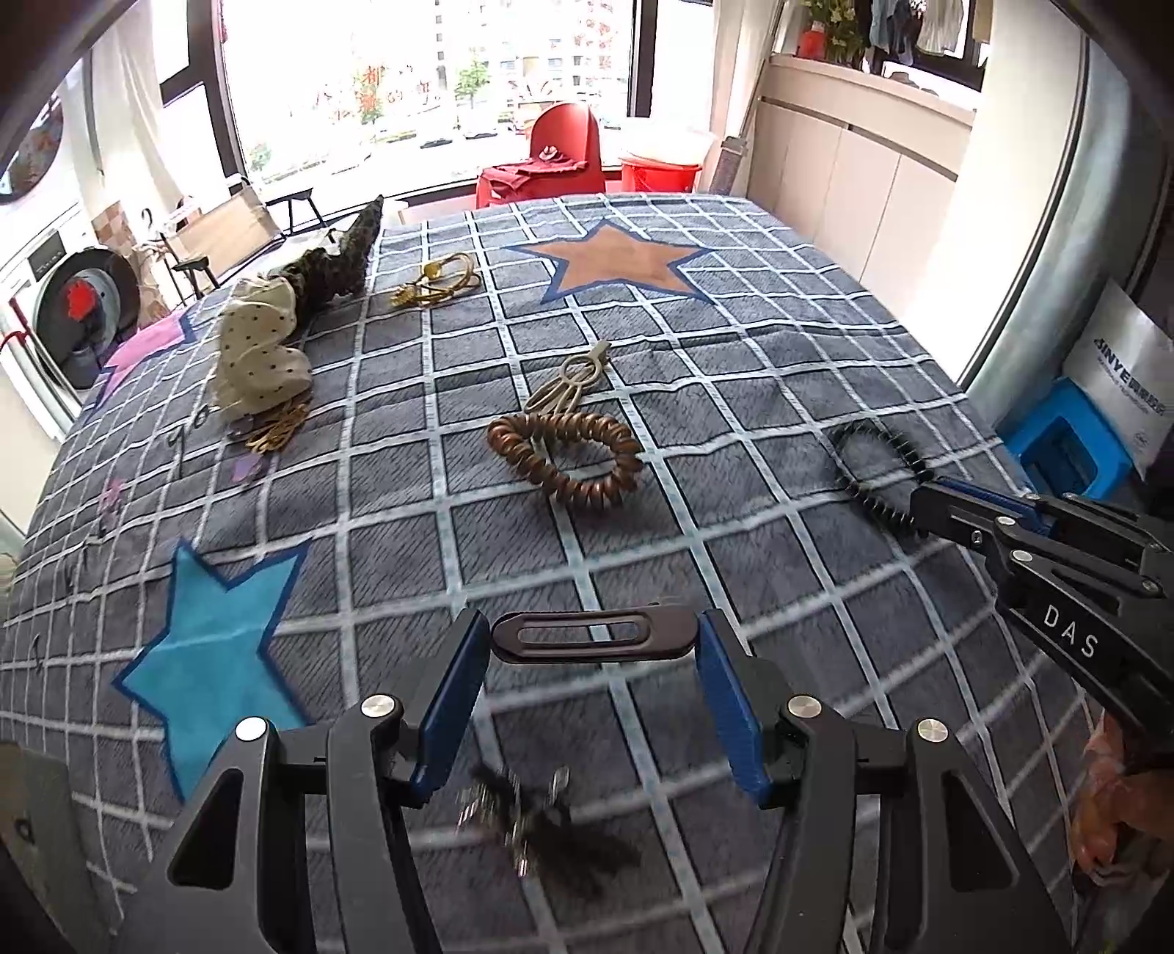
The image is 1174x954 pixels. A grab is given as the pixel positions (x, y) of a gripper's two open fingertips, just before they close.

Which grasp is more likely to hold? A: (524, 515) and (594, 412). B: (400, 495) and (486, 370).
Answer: A

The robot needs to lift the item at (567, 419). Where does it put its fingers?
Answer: [[473, 435], [661, 488]]

